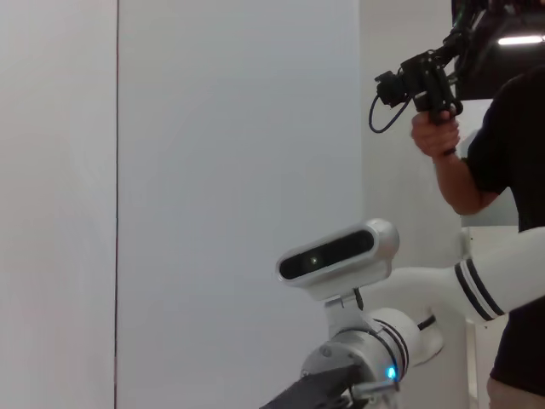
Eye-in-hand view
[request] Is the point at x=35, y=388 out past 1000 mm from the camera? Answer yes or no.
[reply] No.
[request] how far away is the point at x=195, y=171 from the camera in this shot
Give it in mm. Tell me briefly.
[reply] Approximately 762 mm.
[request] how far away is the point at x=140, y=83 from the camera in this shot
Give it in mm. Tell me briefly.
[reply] Close to 767 mm.
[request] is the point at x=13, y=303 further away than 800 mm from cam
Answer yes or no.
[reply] No.
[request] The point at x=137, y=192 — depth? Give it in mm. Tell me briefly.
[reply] That's 755 mm.
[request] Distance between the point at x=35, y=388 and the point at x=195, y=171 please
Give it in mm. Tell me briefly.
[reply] I'd say 348 mm.
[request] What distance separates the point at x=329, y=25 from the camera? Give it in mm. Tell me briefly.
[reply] Roughly 792 mm from the viewpoint.
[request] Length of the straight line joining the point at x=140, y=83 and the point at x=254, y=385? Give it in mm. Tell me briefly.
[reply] Somewhere around 469 mm.
